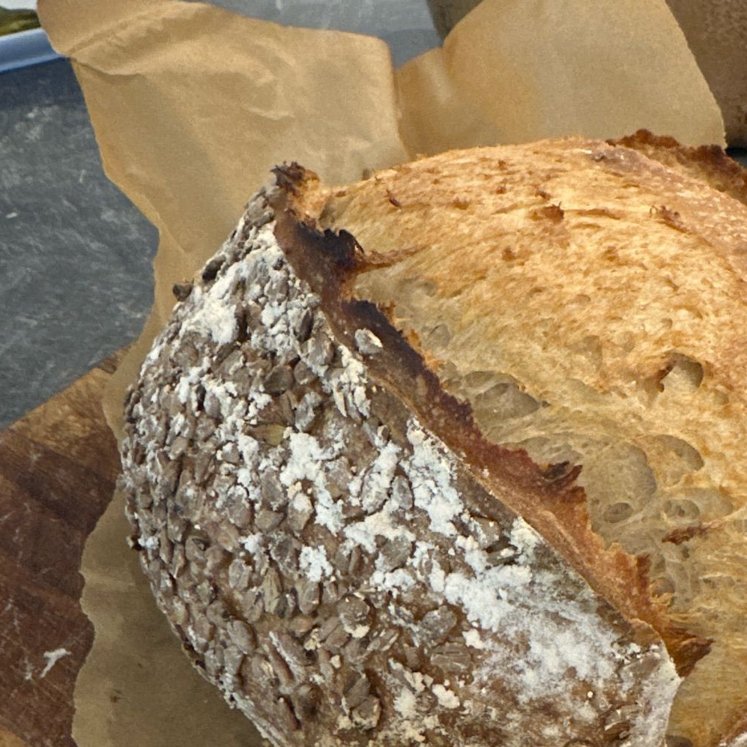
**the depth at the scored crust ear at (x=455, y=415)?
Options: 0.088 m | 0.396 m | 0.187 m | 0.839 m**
0.396 m

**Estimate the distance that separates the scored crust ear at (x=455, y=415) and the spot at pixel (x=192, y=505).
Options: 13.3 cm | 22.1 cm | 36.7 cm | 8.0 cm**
8.0 cm

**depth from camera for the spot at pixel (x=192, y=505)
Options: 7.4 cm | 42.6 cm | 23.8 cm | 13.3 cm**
42.6 cm

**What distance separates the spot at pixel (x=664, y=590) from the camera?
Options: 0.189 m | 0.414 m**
0.414 m

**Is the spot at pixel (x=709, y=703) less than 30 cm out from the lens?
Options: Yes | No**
No

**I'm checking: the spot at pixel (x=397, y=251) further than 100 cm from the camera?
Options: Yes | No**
No

